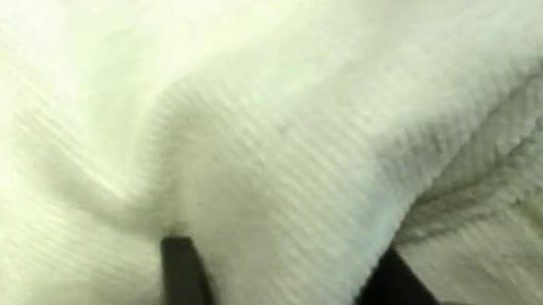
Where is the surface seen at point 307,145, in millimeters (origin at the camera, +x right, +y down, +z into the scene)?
(6, -1, 129)

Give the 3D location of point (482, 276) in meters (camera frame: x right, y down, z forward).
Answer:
(0.043, 0.026, 0.160)

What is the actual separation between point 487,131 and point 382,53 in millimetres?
27

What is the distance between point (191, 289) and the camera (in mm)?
140

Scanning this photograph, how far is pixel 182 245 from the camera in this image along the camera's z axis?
157 mm

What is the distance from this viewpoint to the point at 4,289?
5.76 inches

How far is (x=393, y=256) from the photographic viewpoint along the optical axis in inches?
6.33

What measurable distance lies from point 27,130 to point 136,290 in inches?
1.57

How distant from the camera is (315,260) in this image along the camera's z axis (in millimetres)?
129

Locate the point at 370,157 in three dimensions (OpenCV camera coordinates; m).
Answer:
(0.016, 0.001, 0.128)

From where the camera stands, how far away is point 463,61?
0.430 ft

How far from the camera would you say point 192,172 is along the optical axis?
140mm

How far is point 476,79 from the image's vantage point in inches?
5.18

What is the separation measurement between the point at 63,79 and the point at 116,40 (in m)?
0.013

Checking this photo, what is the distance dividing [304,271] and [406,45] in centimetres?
4.3

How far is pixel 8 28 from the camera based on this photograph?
0.144 meters

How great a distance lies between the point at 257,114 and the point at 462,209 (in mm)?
51

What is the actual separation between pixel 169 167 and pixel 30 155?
0.029 meters
